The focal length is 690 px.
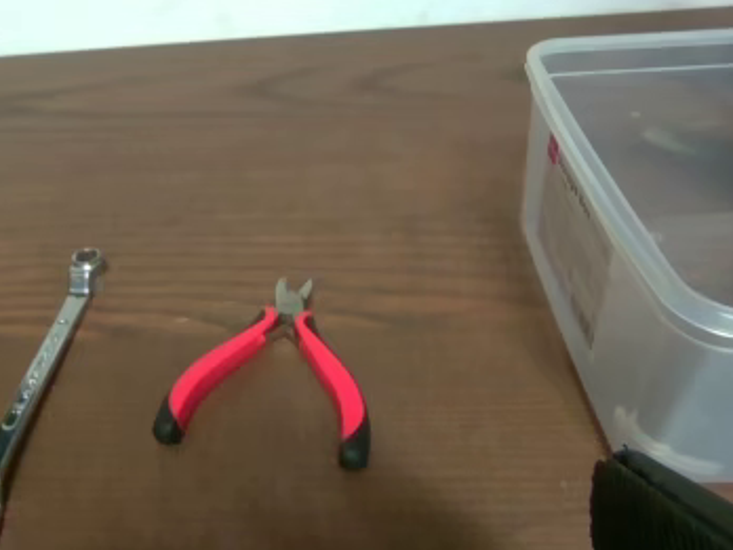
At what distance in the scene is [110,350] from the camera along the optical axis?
0.313 meters

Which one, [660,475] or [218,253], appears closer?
[660,475]

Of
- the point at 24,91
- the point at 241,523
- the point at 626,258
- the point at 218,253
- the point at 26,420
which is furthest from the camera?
the point at 24,91

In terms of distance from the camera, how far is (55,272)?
1.159 ft

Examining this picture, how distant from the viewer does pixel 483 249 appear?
1.225 ft

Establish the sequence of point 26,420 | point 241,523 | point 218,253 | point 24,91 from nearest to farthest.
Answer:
point 241,523
point 26,420
point 218,253
point 24,91

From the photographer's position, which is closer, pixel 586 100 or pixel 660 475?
pixel 660 475

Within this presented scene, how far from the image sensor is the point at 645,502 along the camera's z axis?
0.090 metres

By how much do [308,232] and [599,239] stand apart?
0.556ft

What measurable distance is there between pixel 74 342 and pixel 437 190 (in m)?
0.221

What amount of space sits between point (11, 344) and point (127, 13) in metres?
0.358

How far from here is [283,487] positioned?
266mm

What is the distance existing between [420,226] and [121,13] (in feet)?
1.159

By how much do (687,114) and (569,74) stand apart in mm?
67

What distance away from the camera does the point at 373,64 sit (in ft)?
1.775

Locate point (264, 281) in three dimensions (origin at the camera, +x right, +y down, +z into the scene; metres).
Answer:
(-0.053, 0.003, 0.351)

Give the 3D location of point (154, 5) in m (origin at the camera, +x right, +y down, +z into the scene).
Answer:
(-0.180, -0.230, 0.554)

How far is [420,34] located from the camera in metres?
0.581

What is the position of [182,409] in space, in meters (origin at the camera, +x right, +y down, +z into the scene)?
(-0.077, 0.056, 0.280)

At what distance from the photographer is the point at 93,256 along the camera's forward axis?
0.353 meters

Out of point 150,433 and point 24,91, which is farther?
point 24,91

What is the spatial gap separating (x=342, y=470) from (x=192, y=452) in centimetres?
6.1

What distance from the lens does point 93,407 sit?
0.289 m
